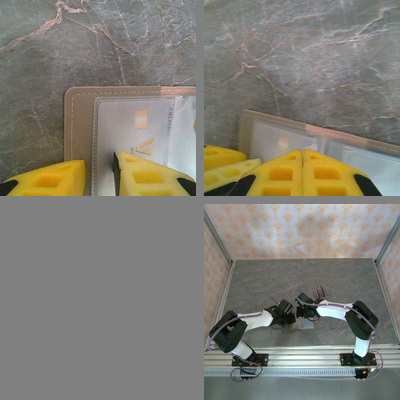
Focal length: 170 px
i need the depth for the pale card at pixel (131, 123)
It's about 100 mm away.
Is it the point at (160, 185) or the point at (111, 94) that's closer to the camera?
The point at (160, 185) is closer.
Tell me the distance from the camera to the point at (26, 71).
The depth is 74 mm.
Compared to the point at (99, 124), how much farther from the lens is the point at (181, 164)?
The gap is 26 mm.
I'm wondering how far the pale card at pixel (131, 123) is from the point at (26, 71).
I get 63 mm.
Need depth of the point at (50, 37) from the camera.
The point at (50, 37) sits about 76 mm away.
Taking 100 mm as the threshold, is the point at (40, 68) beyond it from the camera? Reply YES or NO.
NO
